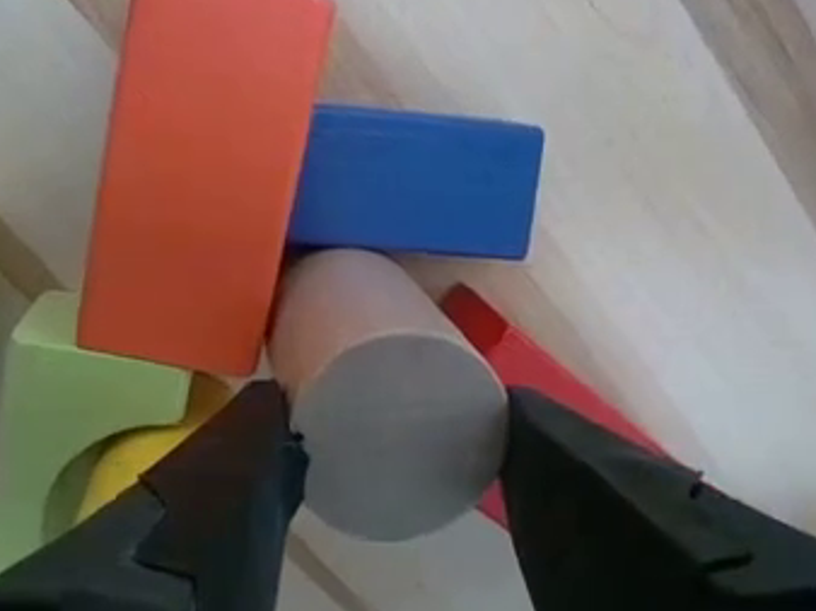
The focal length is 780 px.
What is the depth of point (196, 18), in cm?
11.1
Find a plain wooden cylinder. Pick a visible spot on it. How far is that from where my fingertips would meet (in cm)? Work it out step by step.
Where the fingertips would meet: at (397, 415), depth ≈ 10.9 cm
Plain wooden cylinder: at (397, 397), depth ≈ 9.8 cm
Forward = object depth - fingertip depth = 9.8 - 10.9 = -1.1 cm
Right of the fingertips ≈ -0.1 cm
Down from the fingertips ≈ -0.4 cm
Total distance = √(forward² + right² + down²) = √((-1.1)² + (-0.1)² + (-0.4)²) = 1.2 cm
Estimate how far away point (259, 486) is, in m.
0.08
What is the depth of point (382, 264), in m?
0.13
